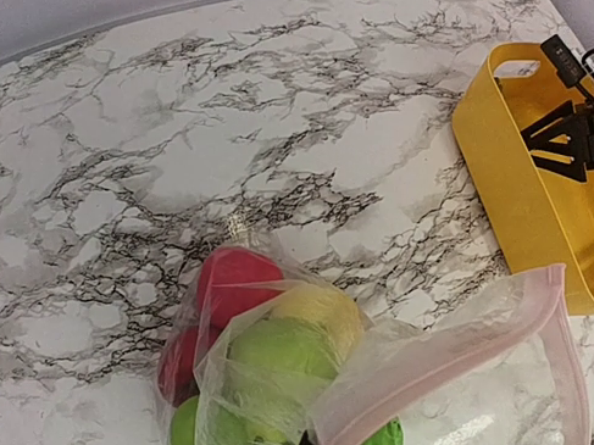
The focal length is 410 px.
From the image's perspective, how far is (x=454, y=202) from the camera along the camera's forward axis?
43.9 cm

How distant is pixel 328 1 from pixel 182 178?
12.73 inches

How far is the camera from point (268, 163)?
42.0cm

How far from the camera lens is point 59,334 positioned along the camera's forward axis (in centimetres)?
33.5

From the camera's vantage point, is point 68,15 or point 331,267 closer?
point 331,267

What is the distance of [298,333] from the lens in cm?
23.4

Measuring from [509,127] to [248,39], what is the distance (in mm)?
317

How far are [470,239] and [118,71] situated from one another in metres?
0.45

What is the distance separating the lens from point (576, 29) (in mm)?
632

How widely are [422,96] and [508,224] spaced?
7.60 inches

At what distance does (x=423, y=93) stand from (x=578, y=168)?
8.61 inches

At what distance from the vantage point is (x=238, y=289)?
0.984 ft

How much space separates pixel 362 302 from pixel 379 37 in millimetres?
348

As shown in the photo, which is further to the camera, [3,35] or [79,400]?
[3,35]

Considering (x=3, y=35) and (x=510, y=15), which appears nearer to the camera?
(x=3, y=35)

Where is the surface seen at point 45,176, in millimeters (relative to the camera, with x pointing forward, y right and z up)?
(380, -266, 50)

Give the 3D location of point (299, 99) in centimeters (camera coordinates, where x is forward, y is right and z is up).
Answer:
(45.1, 0.2, 13.9)

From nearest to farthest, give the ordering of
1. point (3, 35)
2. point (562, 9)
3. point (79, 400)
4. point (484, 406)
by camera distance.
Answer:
point (79, 400) → point (484, 406) → point (3, 35) → point (562, 9)

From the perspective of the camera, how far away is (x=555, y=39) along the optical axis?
1.045 ft

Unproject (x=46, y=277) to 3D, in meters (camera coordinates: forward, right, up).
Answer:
(0.349, -0.244, -0.052)

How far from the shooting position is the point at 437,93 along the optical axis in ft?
1.60

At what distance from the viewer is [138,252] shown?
14.61 inches

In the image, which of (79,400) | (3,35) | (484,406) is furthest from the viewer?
(3,35)
